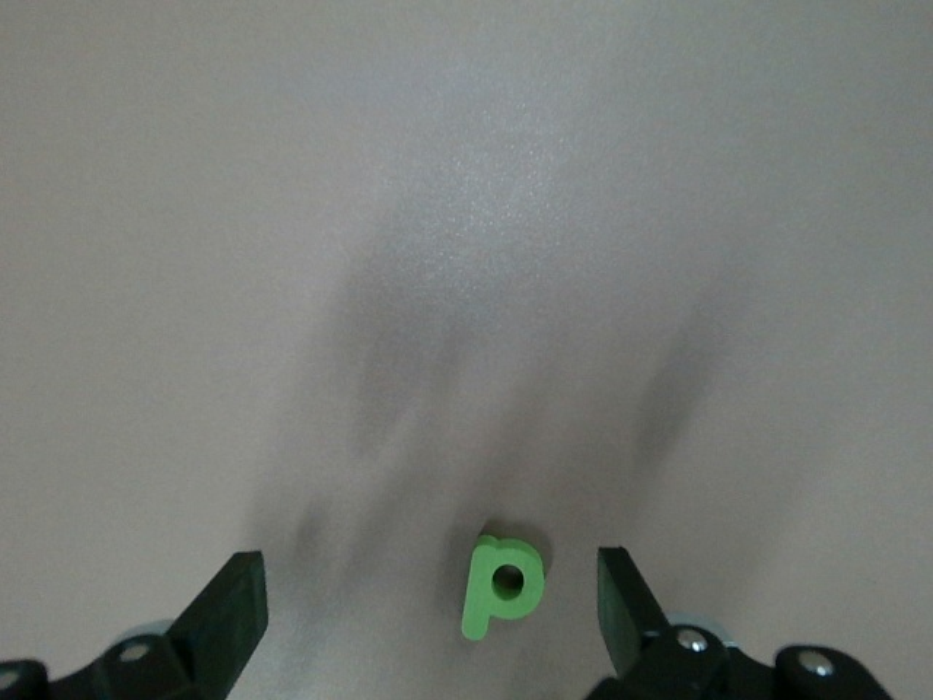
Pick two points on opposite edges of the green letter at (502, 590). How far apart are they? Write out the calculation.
Actual span ≈ 2.3 cm
Opposite edges: (469, 585), (540, 597)
Apparent span = sqrt((540 - 469)^2 + (597 - 585)^2) = 72 px
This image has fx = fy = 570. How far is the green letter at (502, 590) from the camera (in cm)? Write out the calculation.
Depth = focal length * actual span / apparent span = 570 * 2.3 / 72 = 18.2 cm
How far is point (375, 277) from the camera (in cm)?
18.0
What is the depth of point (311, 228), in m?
0.179
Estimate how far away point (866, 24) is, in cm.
16.9
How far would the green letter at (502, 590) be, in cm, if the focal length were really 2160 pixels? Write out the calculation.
Depth = focal length * actual span / apparent span = 2160 * 2.3 / 72 = 69.0 cm
